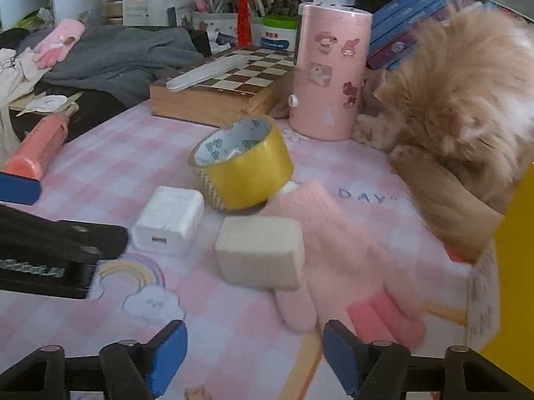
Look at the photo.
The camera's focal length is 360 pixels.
Question: If the yellow tape roll were exchanged with the pink glove, would the yellow tape roll have to travel rightward in the camera's view?
Answer: yes

Question: Right or left: which direction should I push the fluffy orange cat to widen its gap from the photo's centre line?
Answer: right

Question: Which half of a non-mirrored copy of this photo contains the orange tube, right or left?
Answer: left

Question: With pixel columns counted from the left edge, is the centre column minus the fluffy orange cat's column negative or positive?
Answer: negative

Question: If the photo were rotated 180 degrees, which side of the pink canister would the orange tube be on, right or left?
Answer: right

Question: If a lamp at the camera lit two equally pale objects, which would get more light, the pink canister or the pink glove?
Answer: the pink glove

